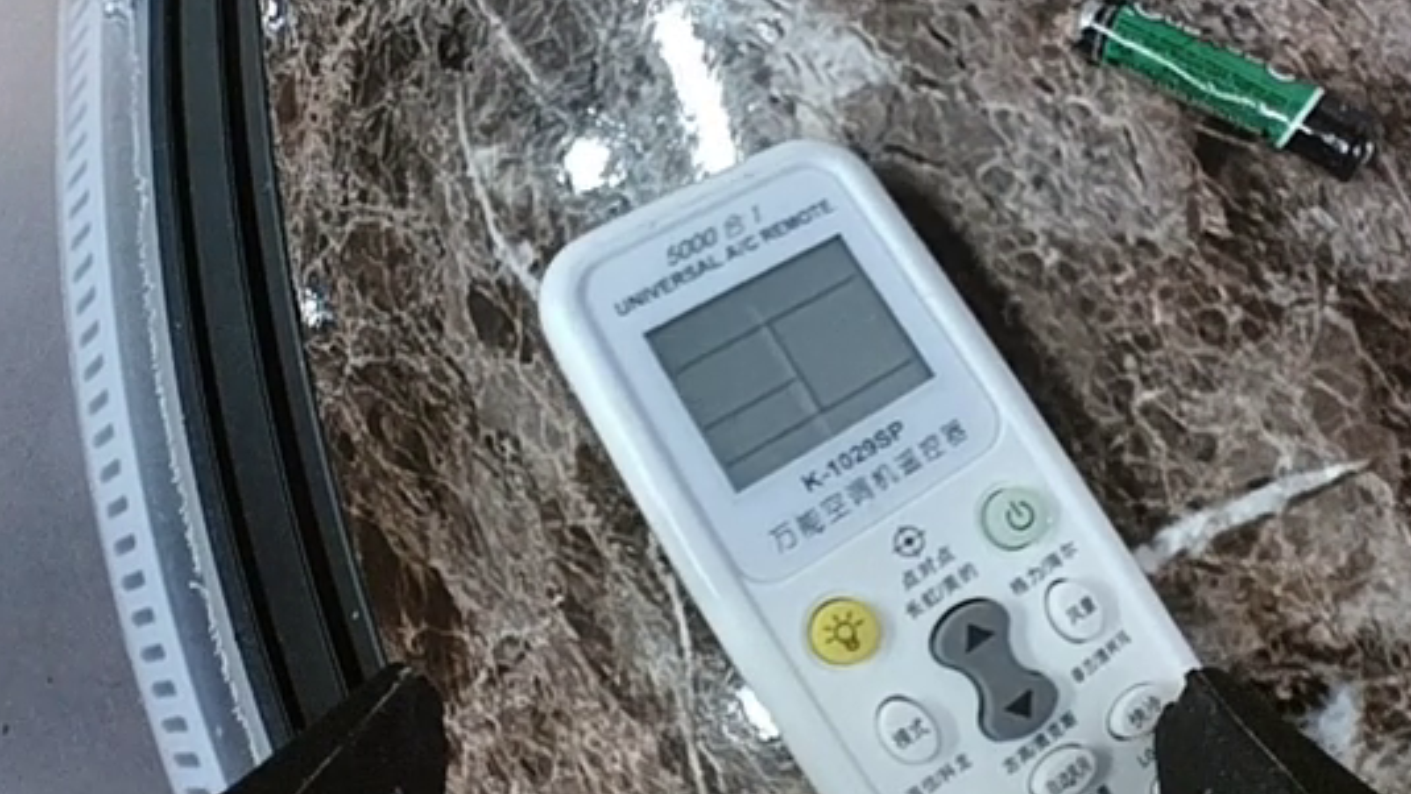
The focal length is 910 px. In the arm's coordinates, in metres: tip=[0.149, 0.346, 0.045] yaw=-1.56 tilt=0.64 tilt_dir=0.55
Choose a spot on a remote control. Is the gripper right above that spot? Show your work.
Remote control: at (900, 560)
Going straight down, the gripper lands at: (806, 729)
Offset right in the image ≈ 0.008 m
Offset up in the image ≈ 0.019 m
Image right, in the arm's axes = (cos(yaw), sin(yaw)) = (cos(-1.56), sin(-1.56)) = (0.011, -1.000)
Image up, in the arm's axes = (-sin(yaw), cos(yaw)) = (1.000, 0.011)
Move = offset right · image right + offset up · image up = 0.008 · (0.011, -1.000) + 0.019 · (1.000, 0.011) = (0.019, -0.008) m
New position = tip + move = (0.149, 0.346) + (0.019, -0.008) = (0.168, 0.338) m
Distance to move = √(0.019² + (-0.008)²) = 0.021 m
Lined up (within 0.02 m)? 0.021 ≥ 0.02, so no
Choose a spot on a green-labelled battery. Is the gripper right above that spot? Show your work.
Green-labelled battery: at (1240, 91)
Going straight down, the gripper lands at: (806, 729)
Offset right in the image ≈ 0.051 m
Offset up in the image ≈ 0.075 m
Image right, in the arm's axes = (cos(yaw), sin(yaw)) = (cos(-1.56), sin(-1.56)) = (0.011, -1.000)
Image up, in the arm's axes = (-sin(yaw), cos(yaw)) = (1.000, 0.011)
Move = offset right · image right + offset up · image up = 0.051 · (0.011, -1.000) + 0.075 · (1.000, 0.011) = (0.076, -0.050) m
New position = tip + move = (0.149, 0.346) + (0.076, -0.050) = (0.225, 0.296) m
Distance to move = √(0.076² + (-0.050)²) = 0.091 m
Lined up (within 0.02 m)? 0.091 ≥ 0.02, so no
